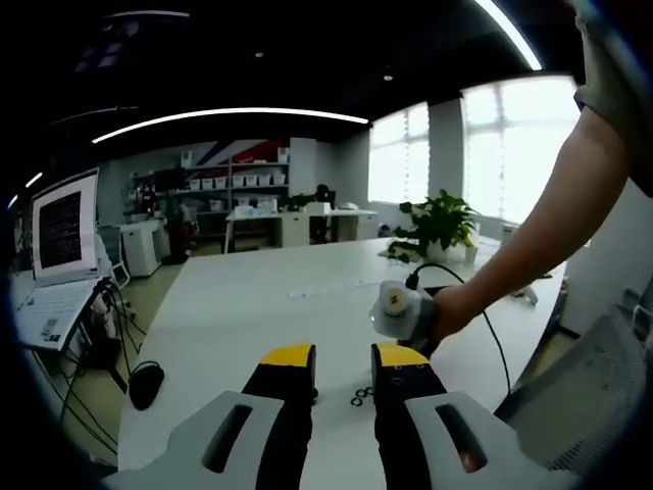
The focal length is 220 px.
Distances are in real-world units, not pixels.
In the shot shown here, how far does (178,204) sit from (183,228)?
17.83 inches

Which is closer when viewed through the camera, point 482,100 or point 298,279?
point 298,279

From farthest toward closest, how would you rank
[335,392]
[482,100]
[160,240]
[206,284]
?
[160,240] > [482,100] > [206,284] > [335,392]

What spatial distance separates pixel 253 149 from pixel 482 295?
5.89m

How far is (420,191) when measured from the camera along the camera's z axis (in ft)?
10.19

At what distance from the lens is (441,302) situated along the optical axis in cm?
26.1

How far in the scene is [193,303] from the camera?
0.55 meters

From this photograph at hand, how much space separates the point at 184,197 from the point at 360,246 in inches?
201.49

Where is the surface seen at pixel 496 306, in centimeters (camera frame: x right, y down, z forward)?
(51.2, 18.8, 55.7)

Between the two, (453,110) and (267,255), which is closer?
(267,255)

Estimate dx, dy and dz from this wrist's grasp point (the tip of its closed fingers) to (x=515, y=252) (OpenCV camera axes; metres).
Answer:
(0.214, -0.047, 0.073)

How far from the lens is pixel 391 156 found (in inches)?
143.32

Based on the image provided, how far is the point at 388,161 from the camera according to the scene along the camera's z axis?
3.74 m

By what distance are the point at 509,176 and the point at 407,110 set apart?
214.3cm

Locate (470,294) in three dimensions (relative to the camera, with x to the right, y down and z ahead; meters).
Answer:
(0.165, 0.057, 0.235)

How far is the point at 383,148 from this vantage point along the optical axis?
383.4 centimetres

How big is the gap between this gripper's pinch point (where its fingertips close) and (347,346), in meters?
0.35

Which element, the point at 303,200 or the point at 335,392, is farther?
the point at 303,200

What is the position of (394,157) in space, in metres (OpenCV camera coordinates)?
(0.975, -1.662, 3.584)

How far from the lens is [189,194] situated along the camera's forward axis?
427.0 centimetres

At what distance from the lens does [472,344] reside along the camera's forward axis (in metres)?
0.40

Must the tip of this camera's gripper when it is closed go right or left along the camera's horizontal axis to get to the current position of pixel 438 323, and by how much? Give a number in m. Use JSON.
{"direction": "right", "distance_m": 0.133}

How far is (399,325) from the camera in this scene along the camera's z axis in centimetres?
24.7

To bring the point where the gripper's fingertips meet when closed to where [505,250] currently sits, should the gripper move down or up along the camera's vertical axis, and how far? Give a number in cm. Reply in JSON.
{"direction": "up", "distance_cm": 4.9}

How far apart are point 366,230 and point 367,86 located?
2466 mm

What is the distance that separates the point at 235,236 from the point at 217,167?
187.4 centimetres

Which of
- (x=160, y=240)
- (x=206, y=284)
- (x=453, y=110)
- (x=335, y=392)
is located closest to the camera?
(x=335, y=392)
